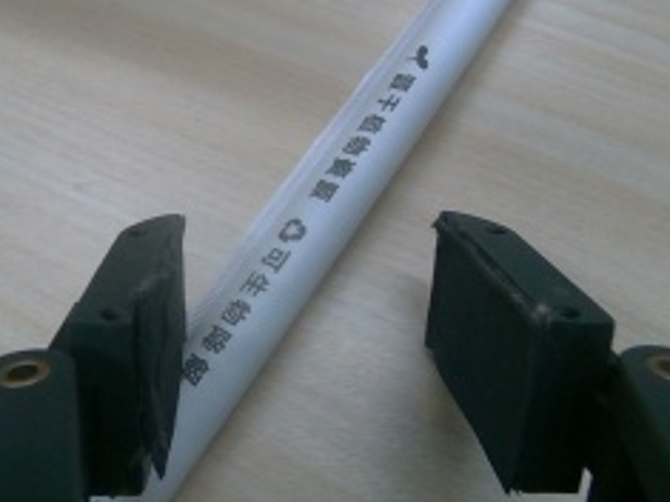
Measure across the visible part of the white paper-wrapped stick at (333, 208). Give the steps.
Real size ~ 1.8 cm
Edges: (288, 177), (359, 226)
Size in pixels = sqrt((359 - 288)**2 + (226 - 177)**2) = 86 px
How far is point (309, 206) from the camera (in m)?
0.114
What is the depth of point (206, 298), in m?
0.101
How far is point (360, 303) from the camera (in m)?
0.116
